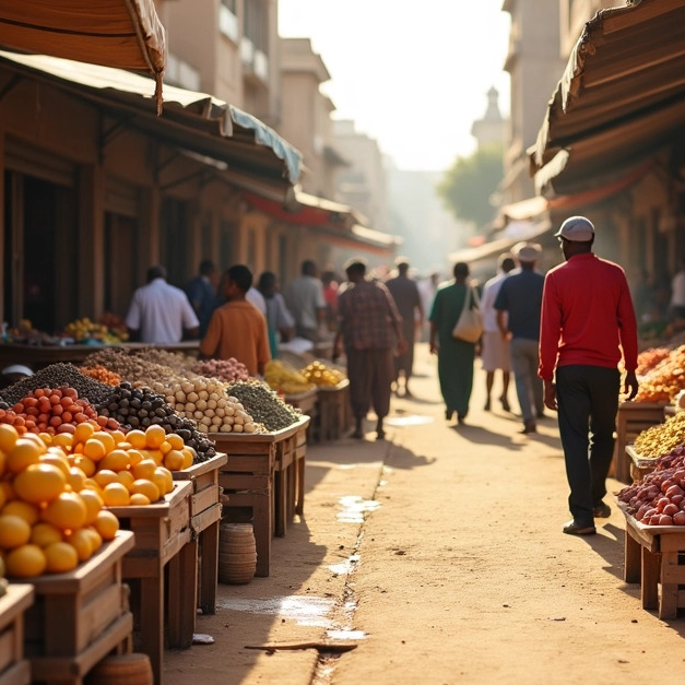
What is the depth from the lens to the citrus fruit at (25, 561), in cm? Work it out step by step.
Edges: (4, 561), (46, 561)
True size parallel to the image plane ~ 13.3 cm
Size in pixels = 46 - 4 = 42 px
Focal length ~ 1310 px
Distance from the camera = focal length * true size / size in pixels = 1310 * 13.3 / 42 = 414.8 cm
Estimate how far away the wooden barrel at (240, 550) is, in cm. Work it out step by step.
Edges: (238, 522), (238, 584)
True size parallel to the image plane ~ 34.8 cm
Size in pixels = 584 - 522 = 62 px
Distance from the camera = focal length * true size / size in pixels = 1310 * 34.8 / 62 = 735.3 cm
